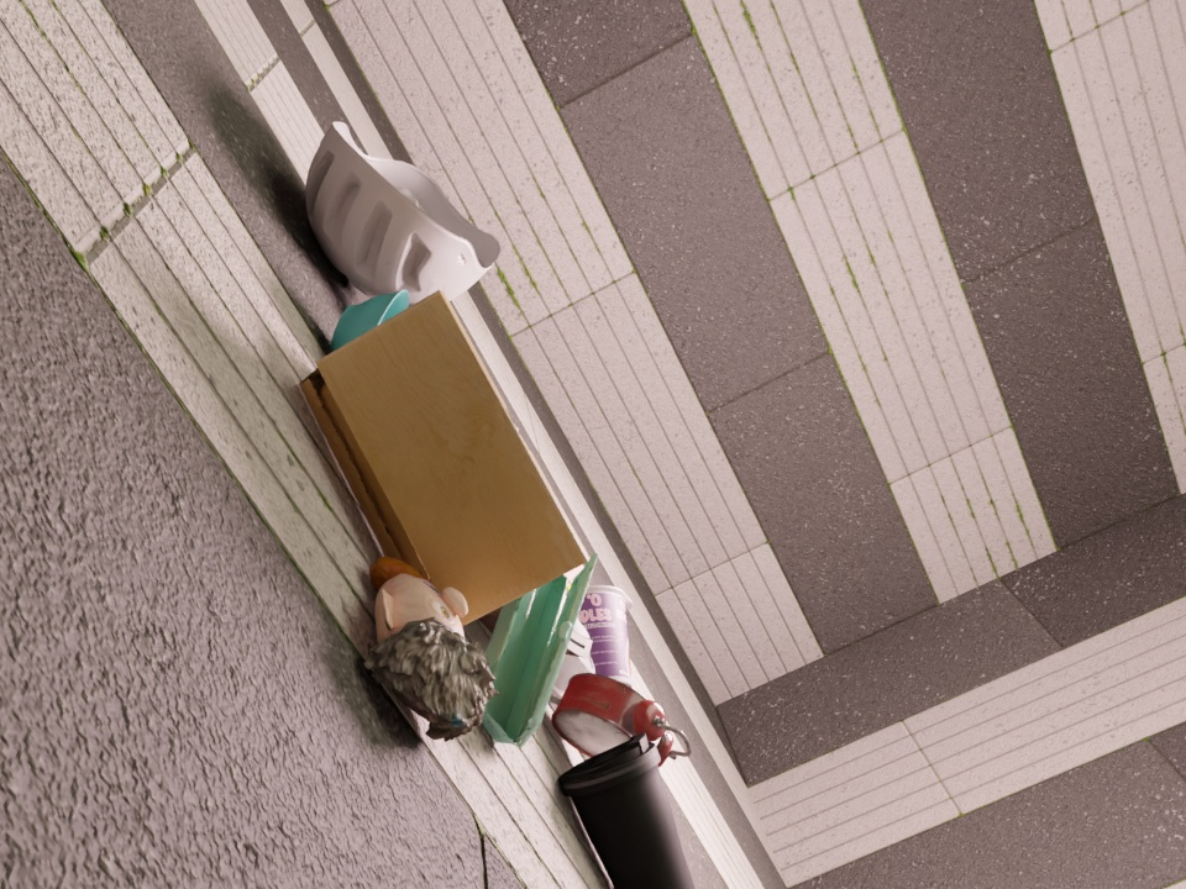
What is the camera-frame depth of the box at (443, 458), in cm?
95.5
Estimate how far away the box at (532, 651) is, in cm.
103.1
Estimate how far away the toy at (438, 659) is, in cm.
84.2
